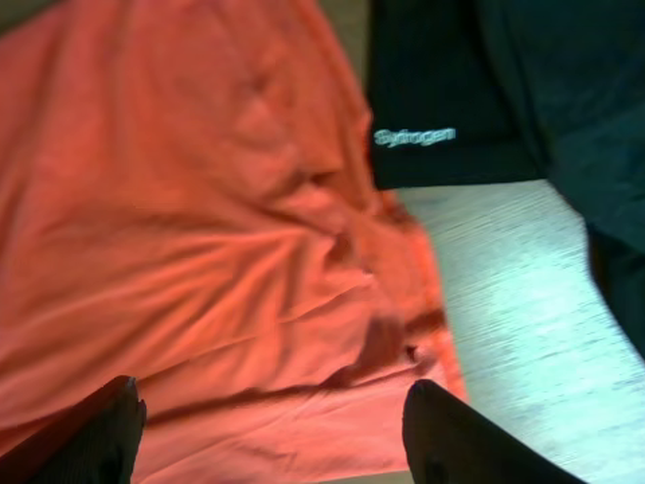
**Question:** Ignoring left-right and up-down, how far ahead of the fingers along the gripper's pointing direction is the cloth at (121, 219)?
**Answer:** 8.9 inches

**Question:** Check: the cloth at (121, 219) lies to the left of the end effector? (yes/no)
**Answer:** Yes

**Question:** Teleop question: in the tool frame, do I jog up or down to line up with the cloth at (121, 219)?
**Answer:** Down

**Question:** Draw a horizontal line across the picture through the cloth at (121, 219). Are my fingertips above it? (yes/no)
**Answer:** No

